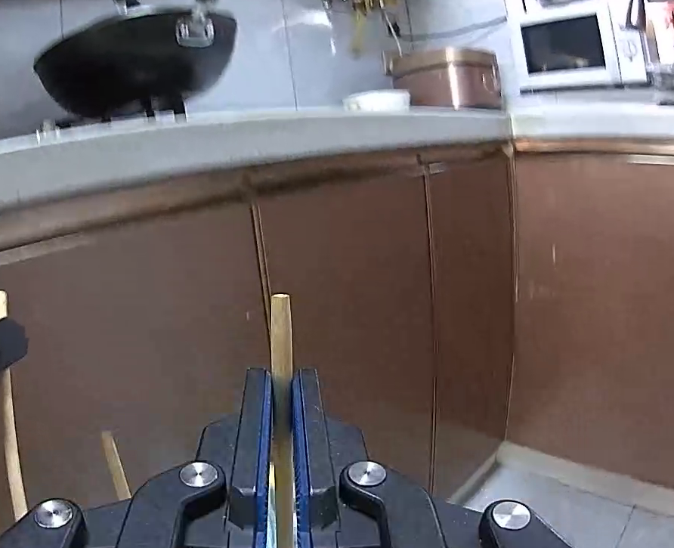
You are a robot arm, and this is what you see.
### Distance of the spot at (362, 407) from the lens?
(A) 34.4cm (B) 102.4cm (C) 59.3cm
C

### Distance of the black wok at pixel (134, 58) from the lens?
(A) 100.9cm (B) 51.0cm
B

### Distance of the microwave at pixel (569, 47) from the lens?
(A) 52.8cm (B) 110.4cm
B

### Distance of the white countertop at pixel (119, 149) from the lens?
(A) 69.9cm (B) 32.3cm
B

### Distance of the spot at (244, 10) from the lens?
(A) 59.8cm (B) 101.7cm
B

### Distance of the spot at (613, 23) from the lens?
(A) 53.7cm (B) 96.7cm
B

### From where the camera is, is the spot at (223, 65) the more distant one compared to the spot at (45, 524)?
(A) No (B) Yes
B

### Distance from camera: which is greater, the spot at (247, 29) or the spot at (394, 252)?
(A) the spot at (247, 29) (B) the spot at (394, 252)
A

